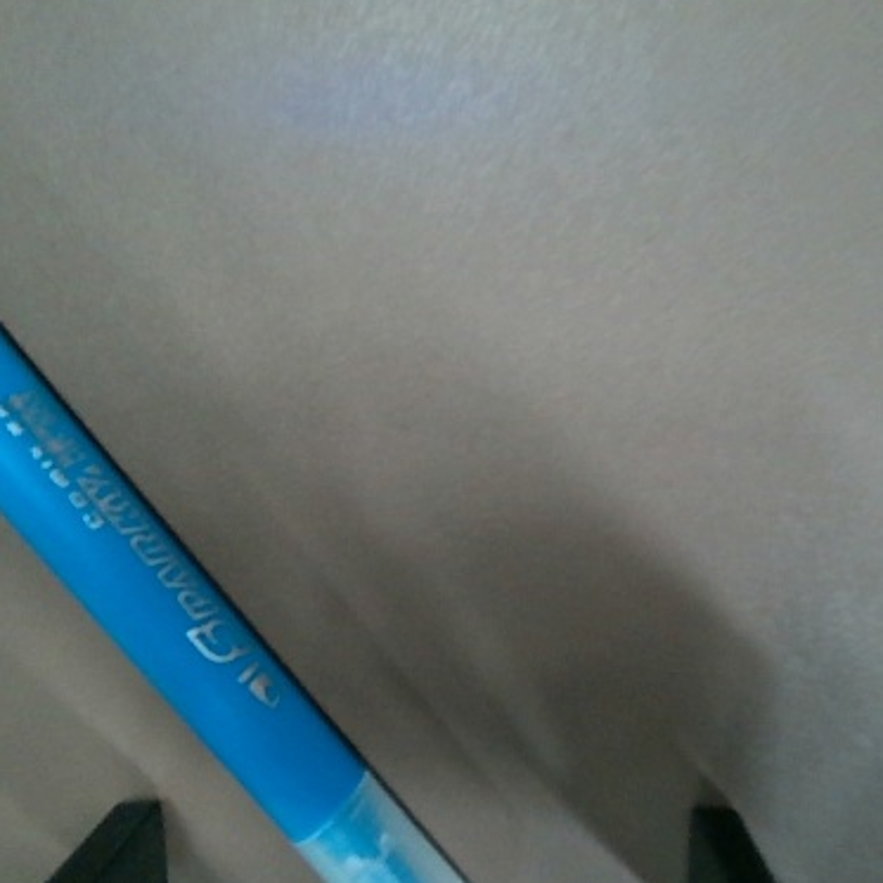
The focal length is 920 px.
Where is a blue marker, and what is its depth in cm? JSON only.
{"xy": [162, 621], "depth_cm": 12.7}
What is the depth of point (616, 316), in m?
0.126
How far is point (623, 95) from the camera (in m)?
0.119
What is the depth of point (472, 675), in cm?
13.9
